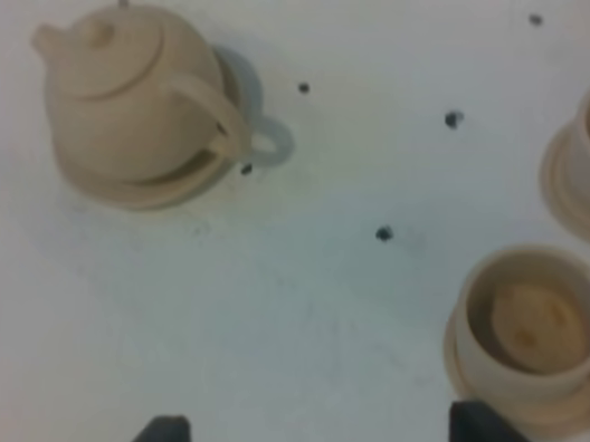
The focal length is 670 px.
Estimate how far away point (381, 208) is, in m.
0.338
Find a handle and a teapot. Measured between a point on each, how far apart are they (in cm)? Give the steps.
Handle: pixel (215, 112), depth ≈ 30.6 cm
Teapot: pixel (121, 94), depth ≈ 30.5 cm
Offset across the image ≈ 4.3 cm
Depth offset = 30.6 − 30.5 = 0.1 cm
Total distance = √(offset across the image² + depth offset²) = √(4.3² + 0.1²) = 4.3 cm
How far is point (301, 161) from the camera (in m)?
0.359
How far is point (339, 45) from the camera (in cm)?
38.7
